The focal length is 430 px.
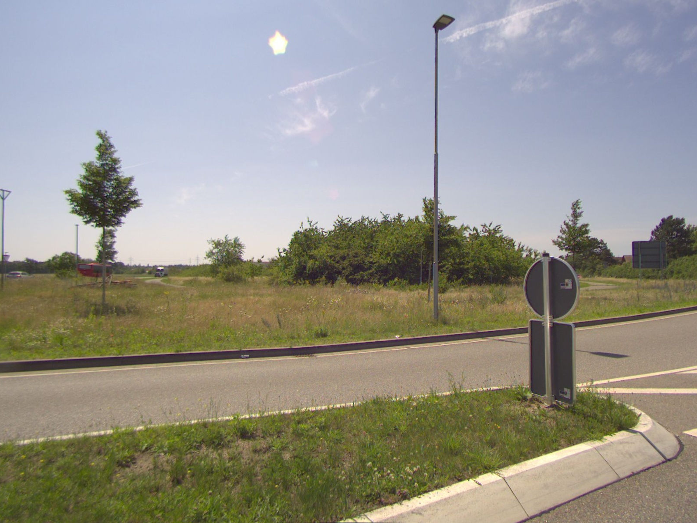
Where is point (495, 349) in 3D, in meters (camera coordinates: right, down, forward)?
(2.81, 1.62, 8.17)

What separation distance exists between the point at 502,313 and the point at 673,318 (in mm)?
5182

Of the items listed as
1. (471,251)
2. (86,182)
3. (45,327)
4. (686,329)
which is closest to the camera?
(45,327)

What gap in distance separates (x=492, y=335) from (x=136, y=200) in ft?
37.0

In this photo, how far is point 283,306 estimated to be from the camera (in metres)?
12.9

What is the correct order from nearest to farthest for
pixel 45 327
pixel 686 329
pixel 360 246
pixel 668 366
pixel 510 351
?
1. pixel 668 366
2. pixel 510 351
3. pixel 45 327
4. pixel 686 329
5. pixel 360 246

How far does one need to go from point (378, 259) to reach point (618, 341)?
118 feet

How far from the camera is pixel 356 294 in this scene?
15451 millimetres

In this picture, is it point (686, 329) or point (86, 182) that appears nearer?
point (686, 329)

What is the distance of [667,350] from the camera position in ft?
25.8

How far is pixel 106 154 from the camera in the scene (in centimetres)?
1347

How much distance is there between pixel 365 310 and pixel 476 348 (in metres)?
4.73

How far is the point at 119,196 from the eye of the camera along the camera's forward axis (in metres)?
13.1

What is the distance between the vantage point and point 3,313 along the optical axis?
424 inches

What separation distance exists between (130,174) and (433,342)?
10765 millimetres

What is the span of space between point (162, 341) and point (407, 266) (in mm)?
38266

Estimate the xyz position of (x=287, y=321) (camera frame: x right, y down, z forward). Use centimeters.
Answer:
(-154, 146, 1084)

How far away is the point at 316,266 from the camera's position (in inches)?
1736

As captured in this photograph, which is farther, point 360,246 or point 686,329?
point 360,246

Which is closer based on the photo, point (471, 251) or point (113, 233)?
point (471, 251)

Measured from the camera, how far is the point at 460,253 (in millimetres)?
45264

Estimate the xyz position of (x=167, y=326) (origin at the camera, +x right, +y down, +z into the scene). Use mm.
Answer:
(-3882, 1345, 9224)

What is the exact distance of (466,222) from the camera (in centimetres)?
4904
